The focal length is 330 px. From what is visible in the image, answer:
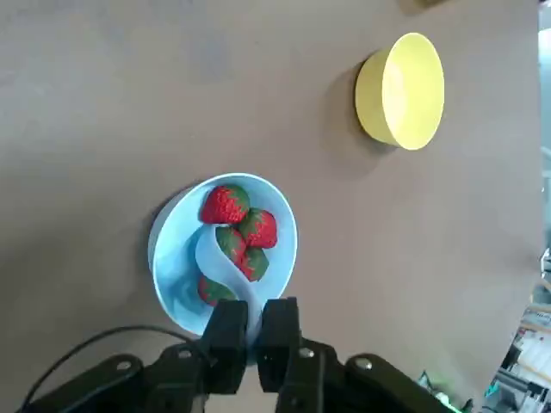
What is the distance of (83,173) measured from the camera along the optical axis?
217 millimetres

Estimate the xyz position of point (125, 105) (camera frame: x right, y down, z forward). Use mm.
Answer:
(-105, -72, 227)

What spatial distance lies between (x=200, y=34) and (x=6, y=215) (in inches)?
7.06

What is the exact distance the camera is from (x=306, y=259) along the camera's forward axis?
1.150 ft

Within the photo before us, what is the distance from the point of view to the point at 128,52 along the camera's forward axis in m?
0.224

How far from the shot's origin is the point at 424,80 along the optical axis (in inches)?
15.32

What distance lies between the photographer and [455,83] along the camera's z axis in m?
0.493

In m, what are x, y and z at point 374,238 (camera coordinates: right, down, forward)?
(0.122, 0.036, 0.419)

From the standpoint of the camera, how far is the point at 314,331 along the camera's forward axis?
374 mm

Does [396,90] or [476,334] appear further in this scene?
[476,334]

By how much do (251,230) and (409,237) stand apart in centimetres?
29.7

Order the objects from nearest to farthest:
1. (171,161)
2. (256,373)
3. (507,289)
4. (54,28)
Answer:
(54,28) → (171,161) → (256,373) → (507,289)

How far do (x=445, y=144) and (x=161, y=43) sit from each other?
0.425 m

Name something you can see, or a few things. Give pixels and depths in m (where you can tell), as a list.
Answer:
- yellow bowl (371, 99): 0.338 m
- blue bowl (177, 249): 0.254 m
- strawberries (225, 205): 0.243 m
- spoon (218, 258)

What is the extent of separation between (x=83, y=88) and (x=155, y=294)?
0.504ft

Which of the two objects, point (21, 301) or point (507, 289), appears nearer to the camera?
point (21, 301)

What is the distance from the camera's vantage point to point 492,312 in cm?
71.6

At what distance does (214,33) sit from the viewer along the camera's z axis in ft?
0.848
